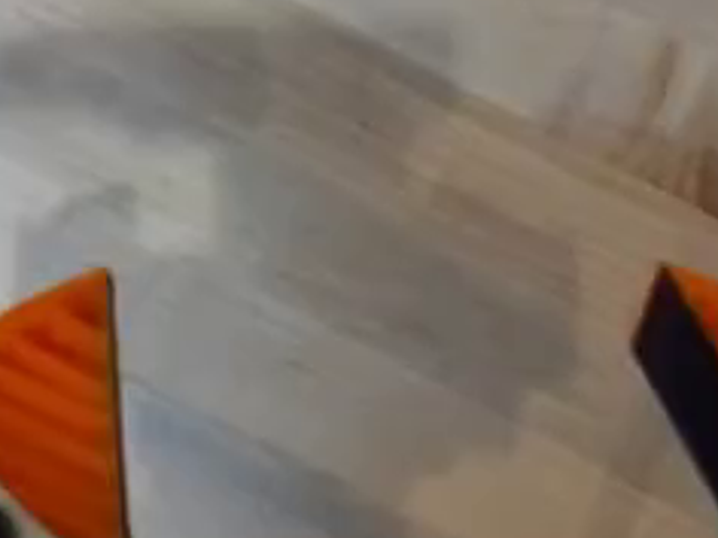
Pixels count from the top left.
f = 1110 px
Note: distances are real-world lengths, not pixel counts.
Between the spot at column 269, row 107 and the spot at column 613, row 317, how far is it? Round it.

Approx. 0.14 meters.

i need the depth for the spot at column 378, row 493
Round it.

Approx. 0.40 meters.

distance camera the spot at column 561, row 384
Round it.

Approx. 0.40 meters.

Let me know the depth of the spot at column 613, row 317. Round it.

Approx. 0.40 meters.

